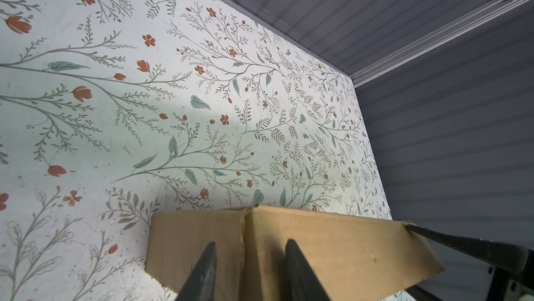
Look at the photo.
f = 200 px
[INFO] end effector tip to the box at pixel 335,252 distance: 5.4 cm.
